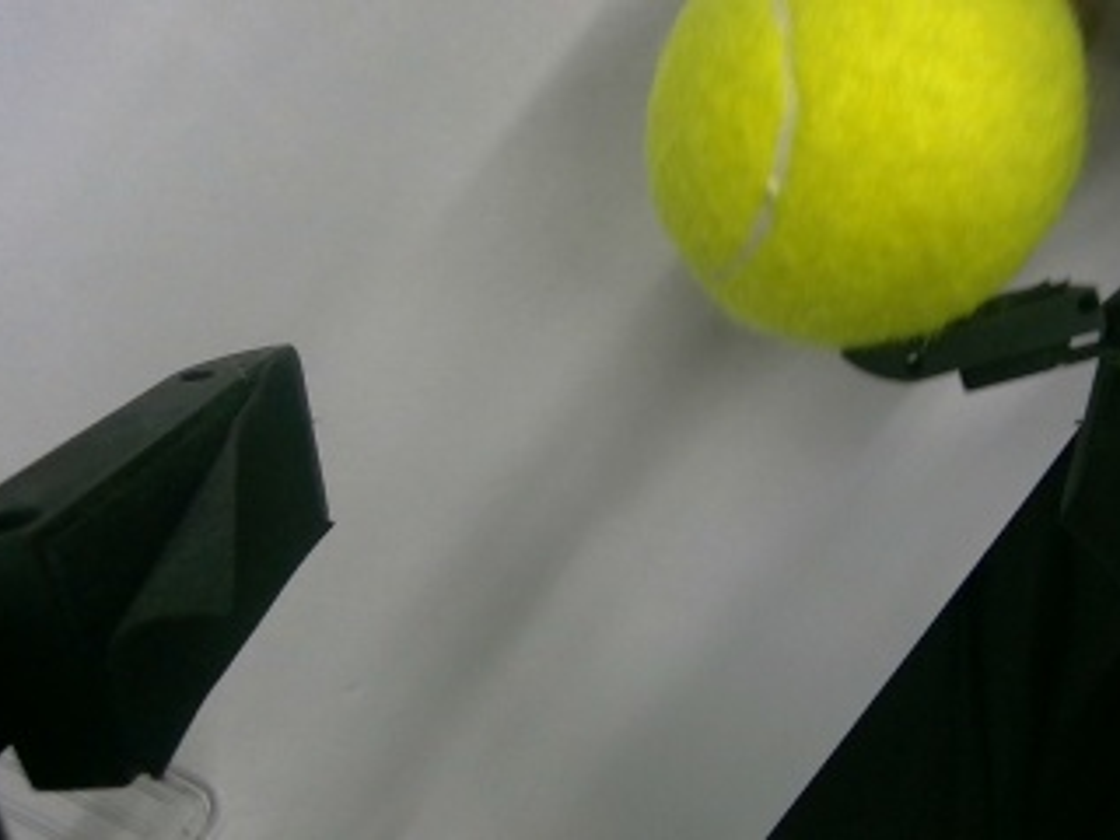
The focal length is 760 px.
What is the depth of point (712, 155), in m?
0.104
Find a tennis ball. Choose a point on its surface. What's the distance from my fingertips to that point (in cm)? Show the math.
Where the fingertips would meet: at (695, 387), depth ≈ 10.8 cm
Tennis ball: at (866, 124), depth ≈ 9.6 cm
Ahead = object depth - fingertip depth = 9.6 - 10.8 = -1.2 cm
Right of the fingertips ≈ 2.1 cm
Down from the fingertips ≈ -3.3 cm
Straight-line distance = √(ahead² + right² + down²) = √((-1.2)² + 2.1² + (-3.3)²) = 4.1 cm
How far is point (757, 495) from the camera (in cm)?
19.3
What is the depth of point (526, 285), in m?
0.180
